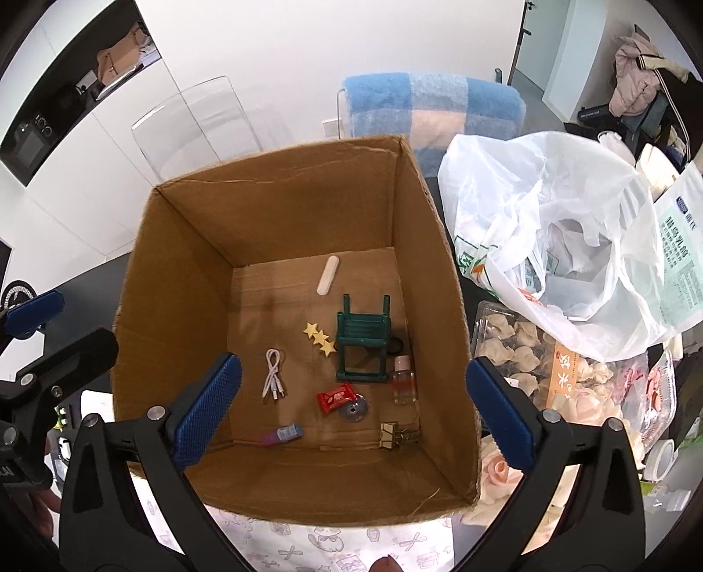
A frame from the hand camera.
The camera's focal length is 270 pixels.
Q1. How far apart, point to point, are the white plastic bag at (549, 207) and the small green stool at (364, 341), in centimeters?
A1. That's roughly 34.3 centimeters.

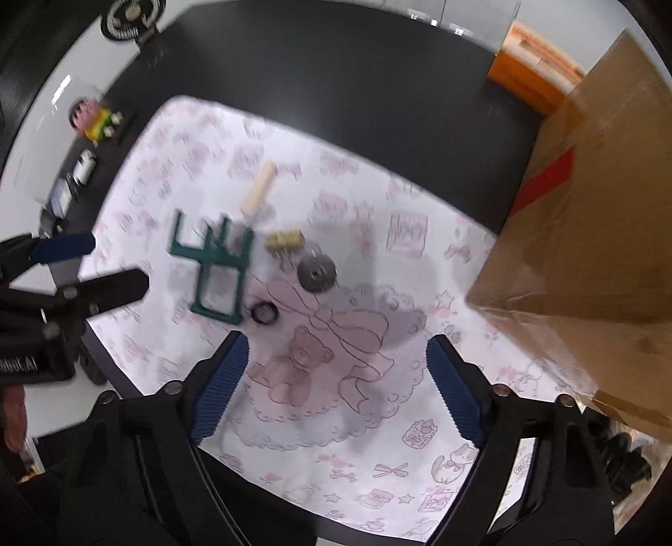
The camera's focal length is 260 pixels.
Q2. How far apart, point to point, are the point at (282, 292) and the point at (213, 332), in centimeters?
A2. That's roughly 9.1 centimeters.

